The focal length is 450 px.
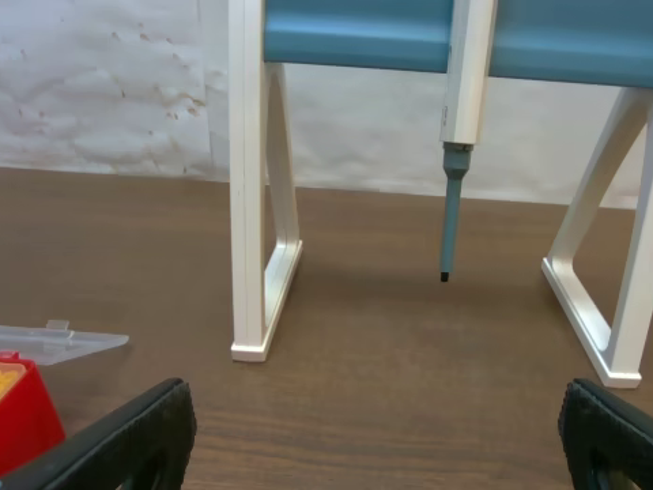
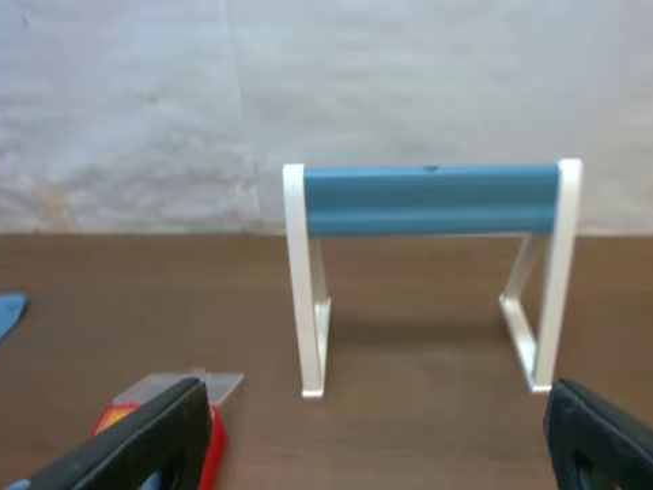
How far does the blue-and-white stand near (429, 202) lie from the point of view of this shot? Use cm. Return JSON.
{"estimate_cm": 45.5}
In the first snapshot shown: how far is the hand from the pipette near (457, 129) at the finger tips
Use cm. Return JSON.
{"estimate_cm": 21.3}
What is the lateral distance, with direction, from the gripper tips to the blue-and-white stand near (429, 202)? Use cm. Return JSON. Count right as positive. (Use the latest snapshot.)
{"right_cm": 4.6}
